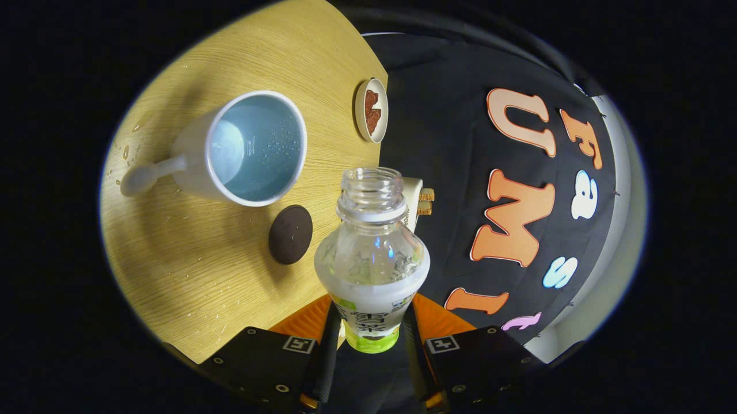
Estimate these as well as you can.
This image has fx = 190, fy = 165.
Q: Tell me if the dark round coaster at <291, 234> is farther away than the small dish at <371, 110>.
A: No.
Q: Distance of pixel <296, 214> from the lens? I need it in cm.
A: Roughly 29.6 cm.
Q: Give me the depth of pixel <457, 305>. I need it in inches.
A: Roughly 26.8 in.
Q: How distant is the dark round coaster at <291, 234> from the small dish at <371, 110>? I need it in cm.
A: Roughly 41.9 cm.
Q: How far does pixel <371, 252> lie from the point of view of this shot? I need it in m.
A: Roughly 0.085 m.
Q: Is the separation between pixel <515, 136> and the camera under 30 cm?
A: No.
